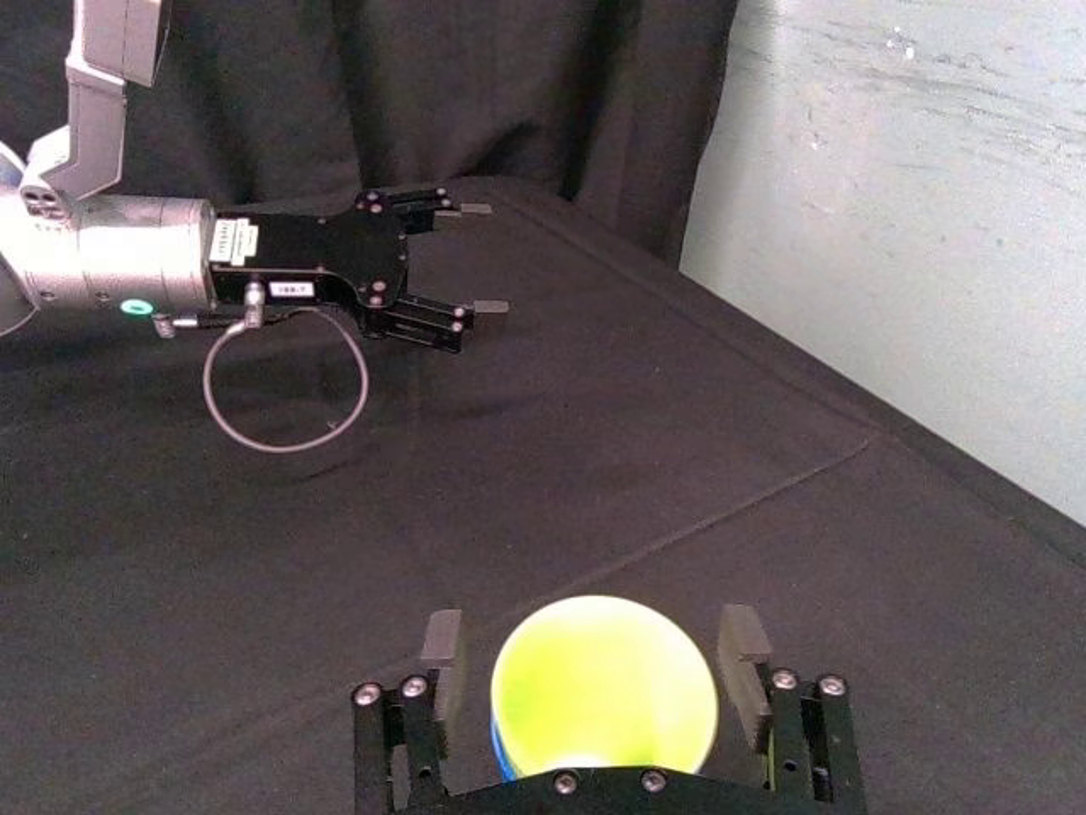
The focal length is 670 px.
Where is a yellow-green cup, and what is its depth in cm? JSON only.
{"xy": [601, 685], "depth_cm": 21.9}
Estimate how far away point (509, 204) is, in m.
0.761
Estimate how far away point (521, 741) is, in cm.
19.0
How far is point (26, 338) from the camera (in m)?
0.487
